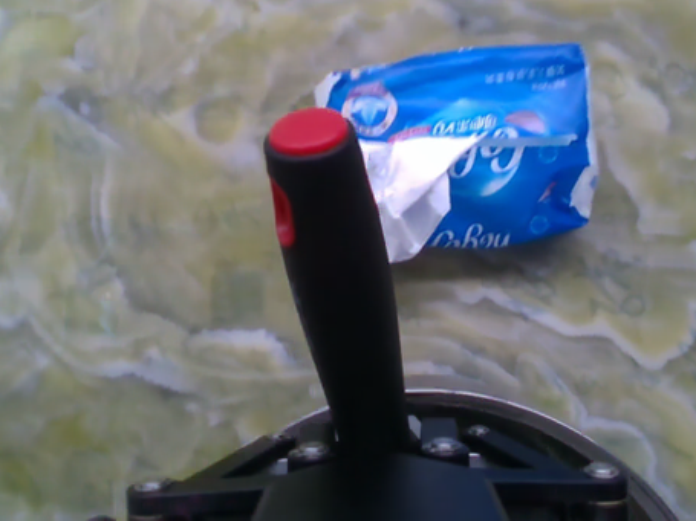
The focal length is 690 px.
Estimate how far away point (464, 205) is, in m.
0.369
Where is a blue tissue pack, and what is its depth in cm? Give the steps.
Location: (502, 95)
Opposite edges: (449, 53), (467, 247)
Size in pixels = √((467 − 449)² + (247 − 53)²) = 195 px
Real size ≈ 10.7 cm
Distance = focal length × real size ÷ size in pixels = 690 × 10.7 ÷ 195 = 37.9 cm
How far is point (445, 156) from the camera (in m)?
0.355
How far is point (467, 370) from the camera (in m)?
0.406
